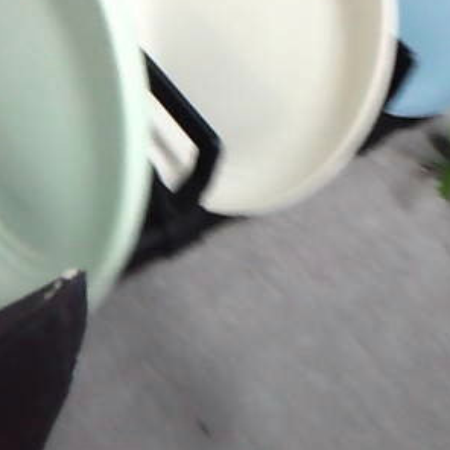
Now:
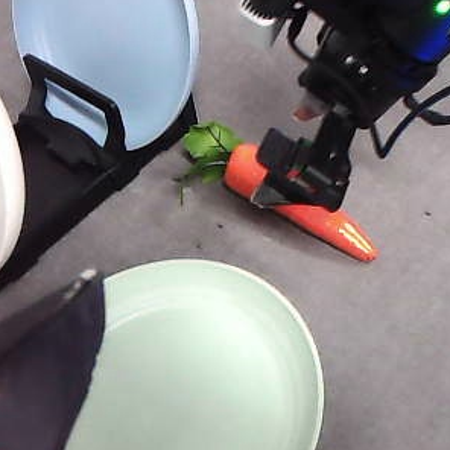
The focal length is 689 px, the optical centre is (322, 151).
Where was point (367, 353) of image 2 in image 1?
out of view
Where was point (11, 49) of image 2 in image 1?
out of view
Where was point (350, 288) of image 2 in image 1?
out of view
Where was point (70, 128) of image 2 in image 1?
hidden
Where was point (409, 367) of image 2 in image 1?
out of view
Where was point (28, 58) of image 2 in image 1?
out of view
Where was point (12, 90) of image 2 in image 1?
out of view
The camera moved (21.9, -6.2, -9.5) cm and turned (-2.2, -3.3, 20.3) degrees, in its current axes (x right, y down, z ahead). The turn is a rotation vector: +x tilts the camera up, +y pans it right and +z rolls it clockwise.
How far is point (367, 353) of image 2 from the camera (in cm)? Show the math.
Match in image 1: out of view, so can't triangulate
Depth ≈ 47.8 cm
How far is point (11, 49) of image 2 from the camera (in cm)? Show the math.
Match in image 1: out of view, so can't triangulate
Depth ≈ 69.3 cm
